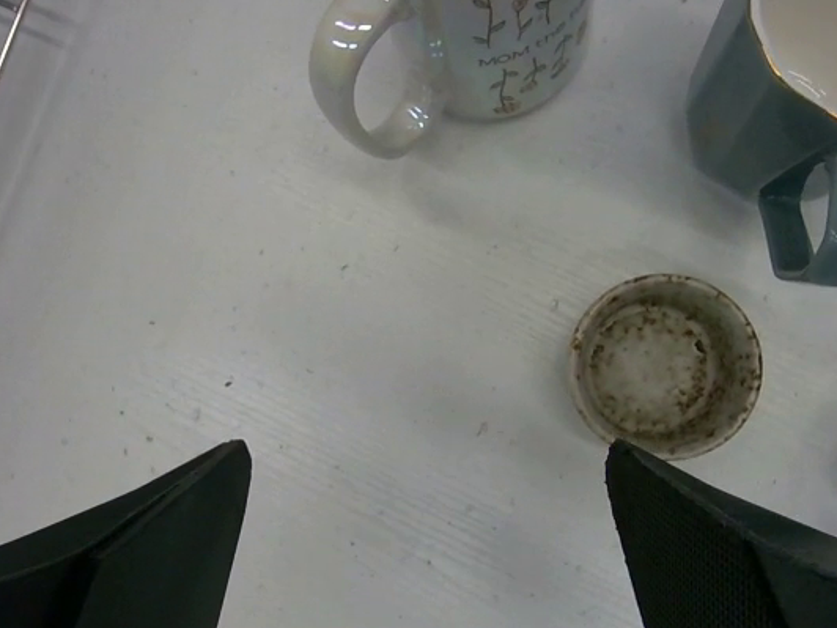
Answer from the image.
tool tip to the small speckled cup at pixel (x=666, y=359) along axis = 9.0 centimeters
the small speckled cup at pixel (x=666, y=359) lateral offset from jaws = right by 10.4 centimeters
lateral correction for the dish rack at pixel (x=10, y=5) = left
